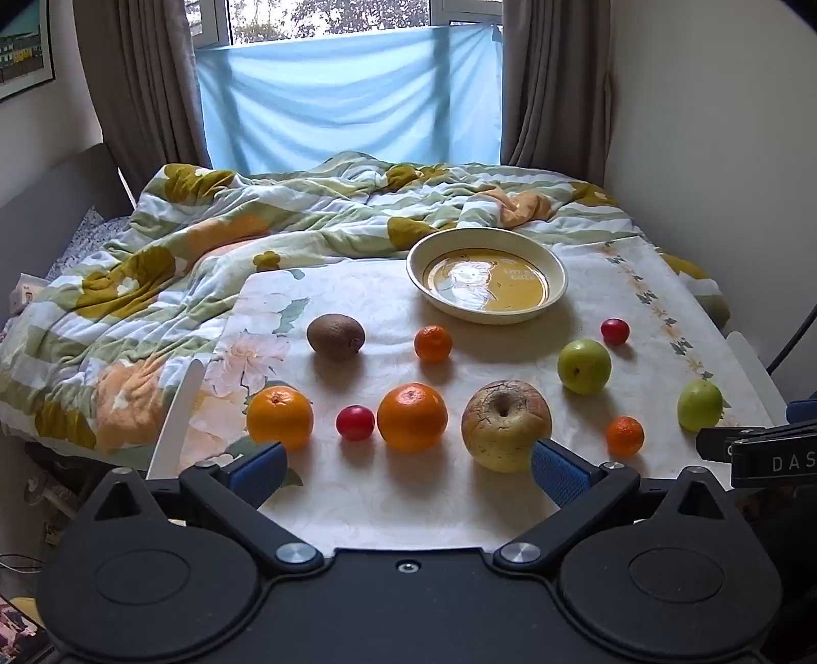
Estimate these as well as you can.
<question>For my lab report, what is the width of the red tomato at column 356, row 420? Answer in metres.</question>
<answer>Around 0.033 m across.</answer>
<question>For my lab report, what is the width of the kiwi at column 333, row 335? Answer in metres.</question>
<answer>Around 0.058 m across.</answer>
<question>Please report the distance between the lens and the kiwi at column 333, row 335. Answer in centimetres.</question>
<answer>Maybe 36.2 cm.</answer>
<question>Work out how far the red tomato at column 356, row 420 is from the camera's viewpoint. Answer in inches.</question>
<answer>12.2 in from the camera.</answer>
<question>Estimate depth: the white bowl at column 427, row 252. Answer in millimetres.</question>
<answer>493 mm, roughly.</answer>
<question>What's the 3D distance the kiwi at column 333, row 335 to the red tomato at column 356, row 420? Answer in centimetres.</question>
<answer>Close to 9.4 cm.</answer>
